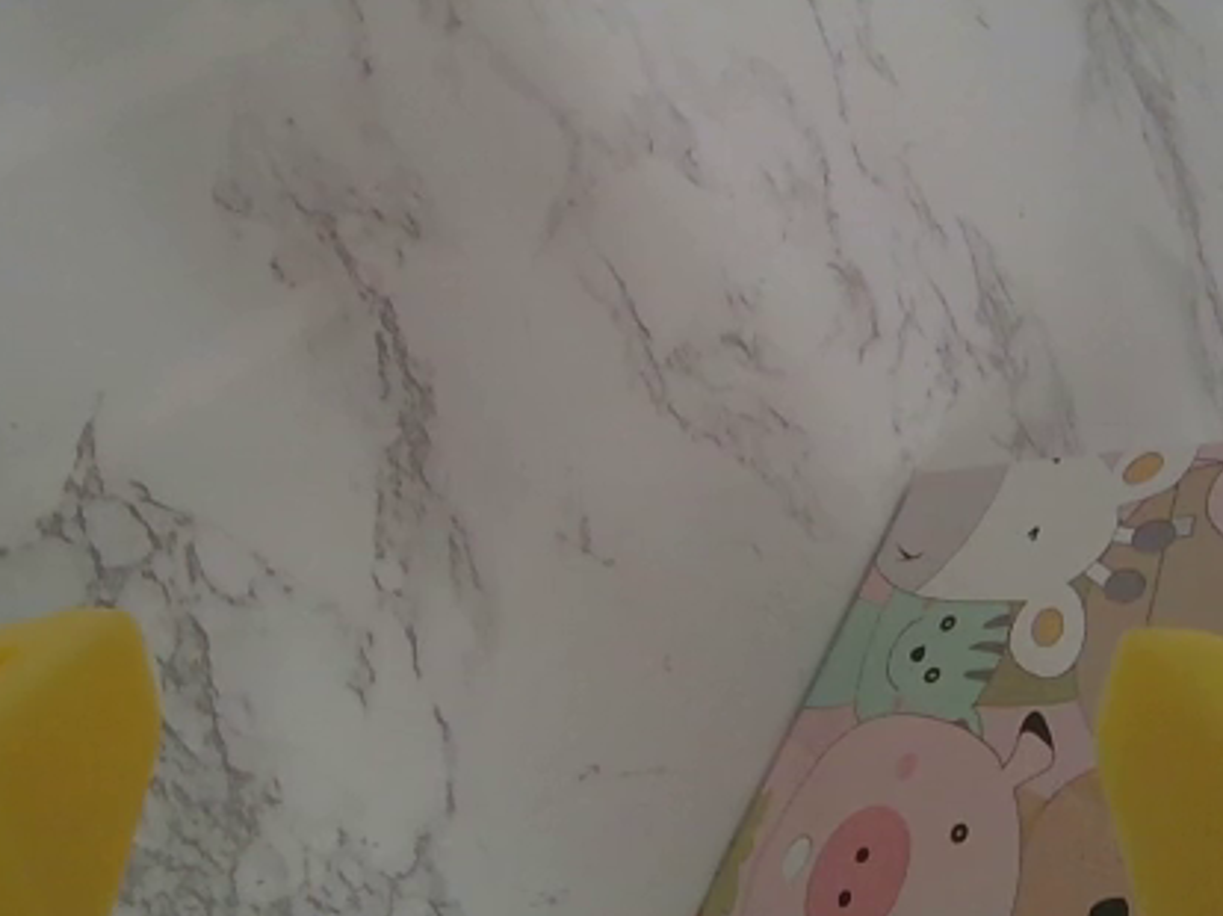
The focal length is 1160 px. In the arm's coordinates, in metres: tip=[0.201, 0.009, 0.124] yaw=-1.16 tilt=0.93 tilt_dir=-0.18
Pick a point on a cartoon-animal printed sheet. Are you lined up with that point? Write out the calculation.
Cartoon-animal printed sheet: at (920, 870)
Where the gripper would land if lowered straight down: (191, 615)
Offset right in the image ≈ 0.122 m
Offset up in the image ≈ -0.045 m
Image right, in the arm's axes = (cos(yaw), sin(yaw)) = (cos(-1.16), sin(-1.16)) = (0.399, -0.917)
Image up, in the arm's axes = (-sin(yaw), cos(yaw)) = (0.917, 0.399)
Move = offset right · image right + offset up · image up = 0.122 · (0.399, -0.917) + (-0.045) · (0.917, 0.399) = (0.007, -0.130) m
Goal = tip + move = (0.201, 0.009) + (0.007, -0.130) = (0.208, -0.121) m
Distance to move = √(0.007² + (-0.130)²) = 0.130 m
Lined up (within 0.02 m)? 0.130 ≥ 0.02, so no
